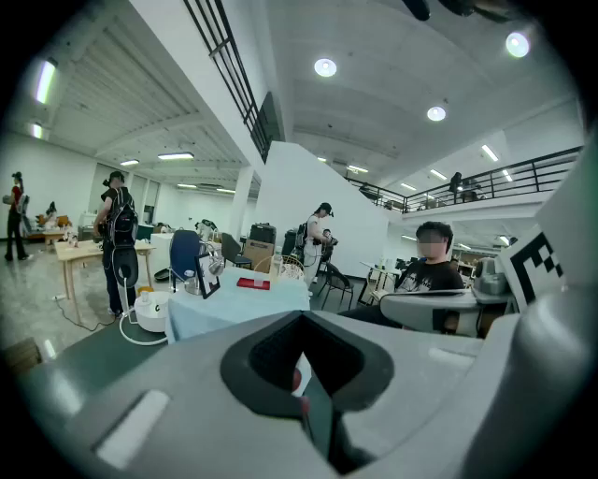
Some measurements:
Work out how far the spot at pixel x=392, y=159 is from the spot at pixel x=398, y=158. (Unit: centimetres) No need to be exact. They're about 28 centimetres apart.
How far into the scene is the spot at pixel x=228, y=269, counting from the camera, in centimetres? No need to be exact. Roughly 98 centimetres from the viewpoint.
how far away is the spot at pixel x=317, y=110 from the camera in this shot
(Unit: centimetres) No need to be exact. I'd estimate 416 centimetres.
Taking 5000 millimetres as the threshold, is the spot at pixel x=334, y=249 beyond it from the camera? nope
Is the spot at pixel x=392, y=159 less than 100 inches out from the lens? nope
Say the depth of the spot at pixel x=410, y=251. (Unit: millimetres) The camera is 5989 millimetres from the spot at pixel x=410, y=251.
